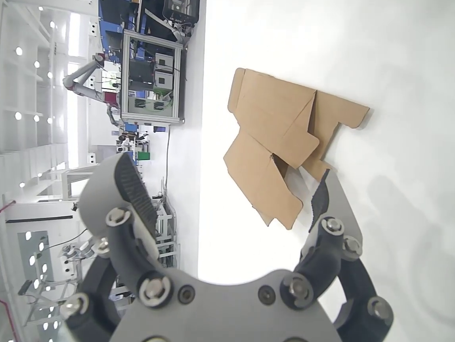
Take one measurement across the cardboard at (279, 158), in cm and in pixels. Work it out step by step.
True span ≈ 15.5 cm
Edges: (261, 216), (303, 86)
Span in pixels = √((303 - 261)² + (216 - 86)²) = 137 px
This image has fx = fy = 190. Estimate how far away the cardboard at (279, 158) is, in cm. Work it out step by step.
Depth = focal length × true span / span in pixels = 190 × 15.5 / 137 = 21.5 cm
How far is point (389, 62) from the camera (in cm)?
13.7
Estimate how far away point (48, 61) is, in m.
4.515
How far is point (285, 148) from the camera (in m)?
0.199
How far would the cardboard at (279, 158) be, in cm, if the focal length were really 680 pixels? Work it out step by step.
Depth = focal length × true span / span in pixels = 680 × 15.5 / 137 = 76.9 cm
